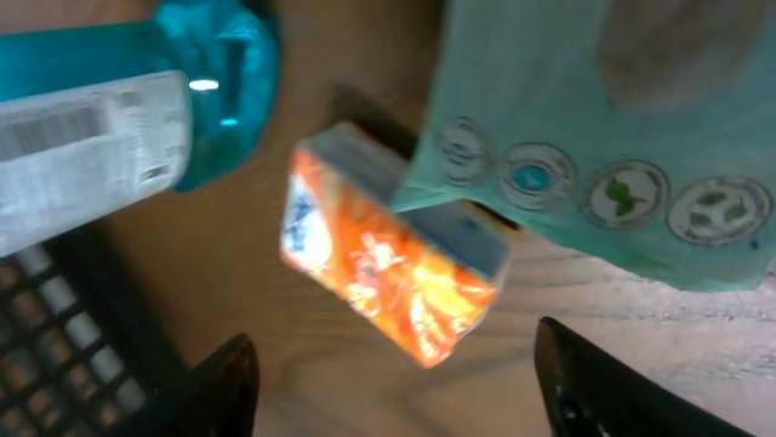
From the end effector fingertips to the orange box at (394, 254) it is 3 centimeters.
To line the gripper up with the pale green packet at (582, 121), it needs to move 3 centimeters to the right.
